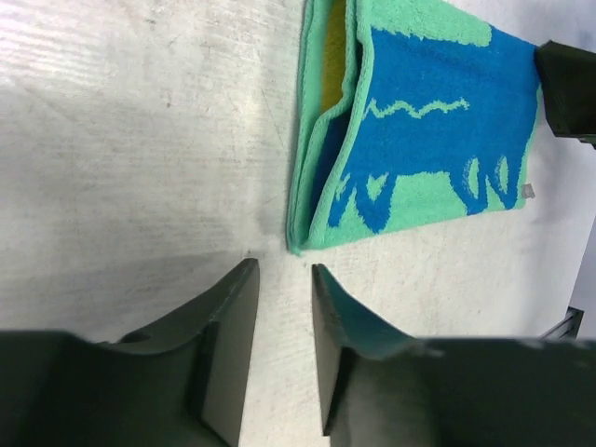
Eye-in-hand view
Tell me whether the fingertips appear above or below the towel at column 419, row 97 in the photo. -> below
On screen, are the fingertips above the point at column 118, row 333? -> yes
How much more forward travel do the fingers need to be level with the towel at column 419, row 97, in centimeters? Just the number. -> 9.8
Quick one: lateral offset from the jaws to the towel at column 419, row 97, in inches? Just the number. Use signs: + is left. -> -2.8
